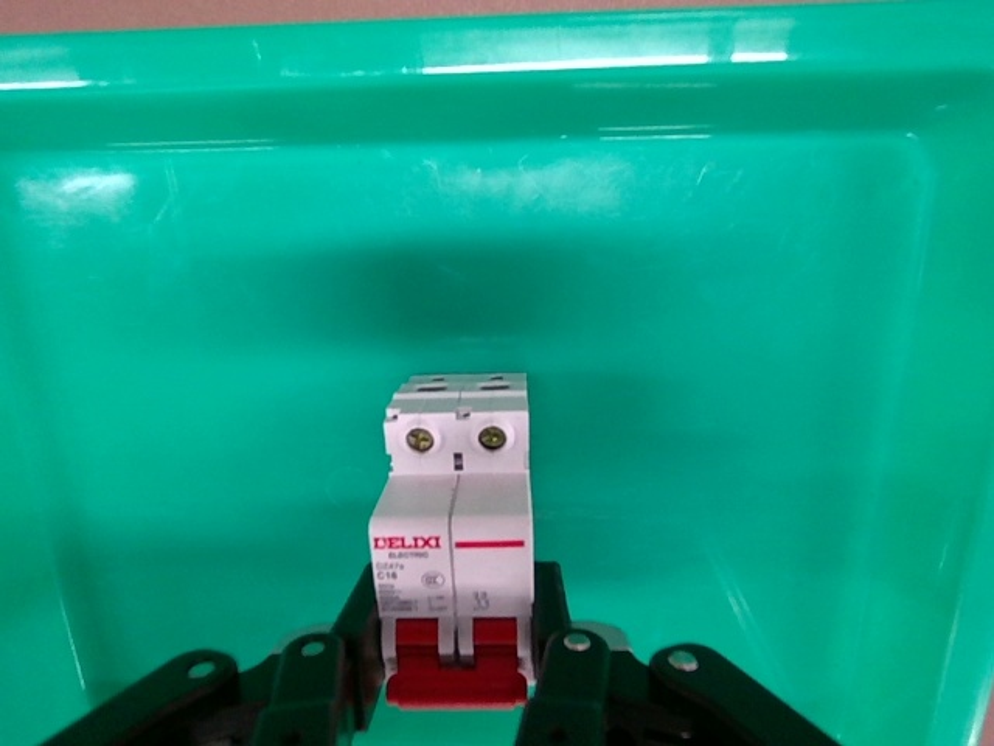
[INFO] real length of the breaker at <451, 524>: 9 cm
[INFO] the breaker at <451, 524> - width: 4 cm
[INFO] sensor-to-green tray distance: 17 cm
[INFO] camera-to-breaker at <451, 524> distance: 13 cm
